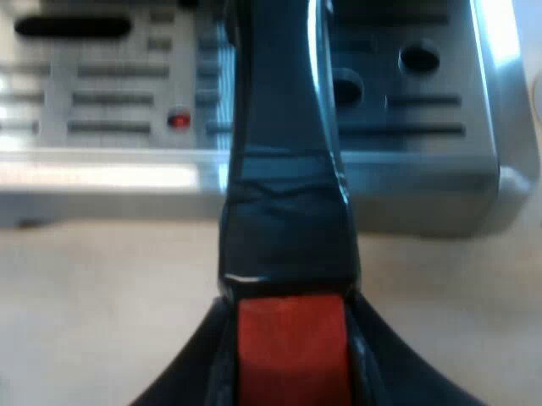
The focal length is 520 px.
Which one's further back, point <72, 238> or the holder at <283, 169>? point <72, 238>
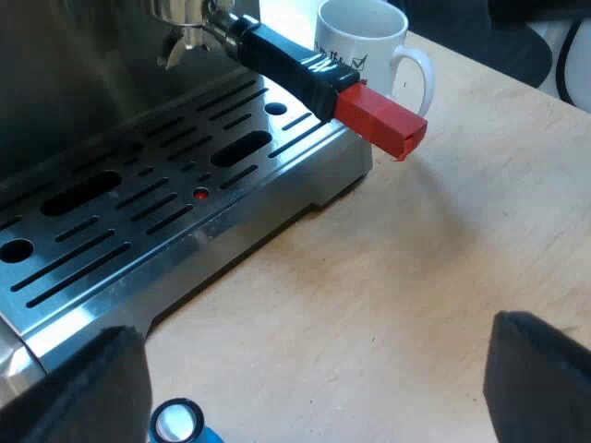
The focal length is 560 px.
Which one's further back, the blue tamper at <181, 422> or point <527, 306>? point <527, 306>
